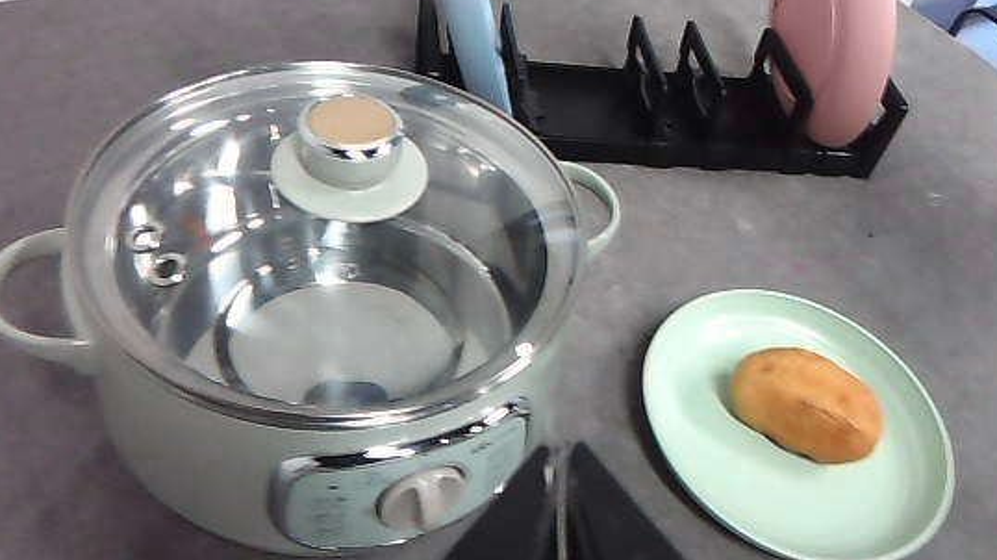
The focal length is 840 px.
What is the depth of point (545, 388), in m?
0.42
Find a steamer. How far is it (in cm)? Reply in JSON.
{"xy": [199, 455], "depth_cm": 36.0}
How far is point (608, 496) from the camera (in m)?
0.10
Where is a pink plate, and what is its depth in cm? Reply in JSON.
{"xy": [836, 8], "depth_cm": 64.6}
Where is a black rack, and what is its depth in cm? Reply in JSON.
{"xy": [697, 121], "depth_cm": 74.2}
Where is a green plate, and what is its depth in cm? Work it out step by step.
Location: (771, 510)
Opposite edges: (651, 342), (945, 519)
Apparent size = sqrt((945 - 651)**2 + (519 - 342)**2) = 343 px
Physical size ~ 20.5 cm
Distance = focal length * physical size / apparent size = 840 * 20.5 / 343 = 50.2 cm
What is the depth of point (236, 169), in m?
0.47
